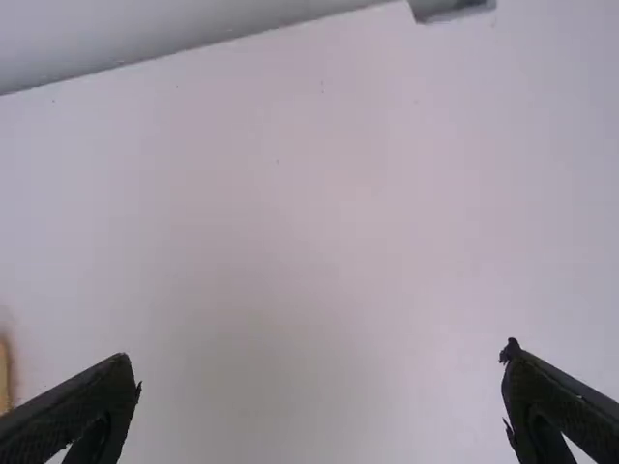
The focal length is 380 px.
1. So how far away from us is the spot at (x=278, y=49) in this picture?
The photo places the spot at (x=278, y=49) at a depth of 30.1 cm.
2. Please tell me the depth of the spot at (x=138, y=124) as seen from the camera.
In this image, the depth of the spot at (x=138, y=124) is roughly 28.7 cm.
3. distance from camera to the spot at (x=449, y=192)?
The camera sees the spot at (x=449, y=192) at a depth of 25.9 cm.
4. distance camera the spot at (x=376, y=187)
Looking through the camera, the spot at (x=376, y=187) is about 26.3 cm away.
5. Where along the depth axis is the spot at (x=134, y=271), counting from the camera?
Seen from the camera, the spot at (x=134, y=271) lies at a depth of 25.5 cm.
